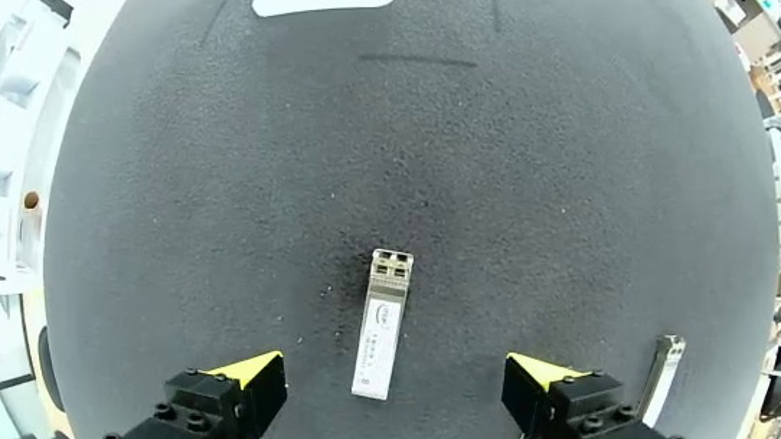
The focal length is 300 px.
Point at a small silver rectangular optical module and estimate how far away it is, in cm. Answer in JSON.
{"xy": [379, 327], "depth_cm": 10.7}
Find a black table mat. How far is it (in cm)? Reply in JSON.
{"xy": [525, 154], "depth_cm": 11.4}
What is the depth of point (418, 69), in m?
0.117
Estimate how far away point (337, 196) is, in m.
0.117
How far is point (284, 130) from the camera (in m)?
0.119
